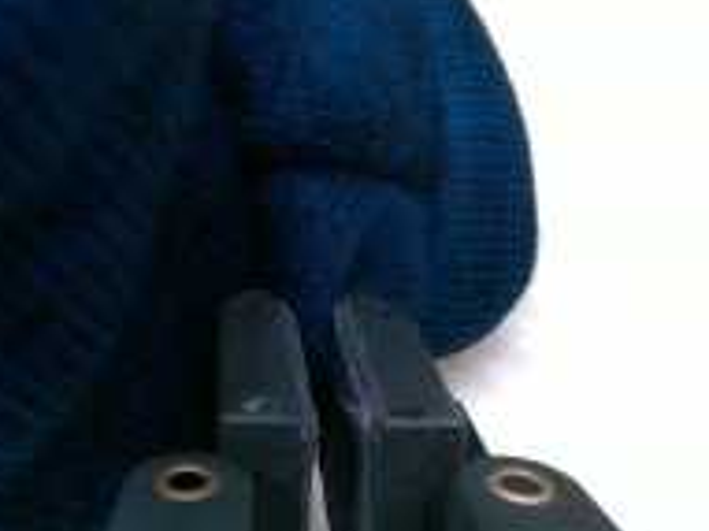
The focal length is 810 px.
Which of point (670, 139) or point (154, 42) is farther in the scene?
point (670, 139)

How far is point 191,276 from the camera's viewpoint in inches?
3.84

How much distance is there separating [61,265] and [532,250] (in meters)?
0.085

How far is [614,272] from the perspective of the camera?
15.8 centimetres

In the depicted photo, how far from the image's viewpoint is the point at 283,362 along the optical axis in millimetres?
87

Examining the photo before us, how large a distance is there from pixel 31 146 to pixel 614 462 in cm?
11.0

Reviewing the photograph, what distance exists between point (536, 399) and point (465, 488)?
7.6 centimetres

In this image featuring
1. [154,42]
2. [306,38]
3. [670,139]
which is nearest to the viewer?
[154,42]

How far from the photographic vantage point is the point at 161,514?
0.064 meters

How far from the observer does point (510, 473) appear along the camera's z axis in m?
0.075

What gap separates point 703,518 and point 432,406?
3.08 inches

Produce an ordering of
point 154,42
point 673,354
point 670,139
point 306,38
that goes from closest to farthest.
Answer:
point 154,42, point 306,38, point 673,354, point 670,139

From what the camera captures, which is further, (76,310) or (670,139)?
(670,139)

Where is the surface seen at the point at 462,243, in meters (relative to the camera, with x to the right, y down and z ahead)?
(0.016, -0.003, 0.131)

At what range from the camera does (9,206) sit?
0.067 metres

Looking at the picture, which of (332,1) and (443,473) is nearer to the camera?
(443,473)

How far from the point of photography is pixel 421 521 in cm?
7.7

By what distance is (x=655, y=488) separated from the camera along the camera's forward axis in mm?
138

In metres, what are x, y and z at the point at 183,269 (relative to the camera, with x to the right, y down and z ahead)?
(-0.021, 0.000, 0.096)

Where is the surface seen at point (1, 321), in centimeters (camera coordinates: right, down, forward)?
(-3.3, 0.5, 7.2)

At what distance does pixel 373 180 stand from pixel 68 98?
56mm

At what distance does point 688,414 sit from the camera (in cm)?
14.4
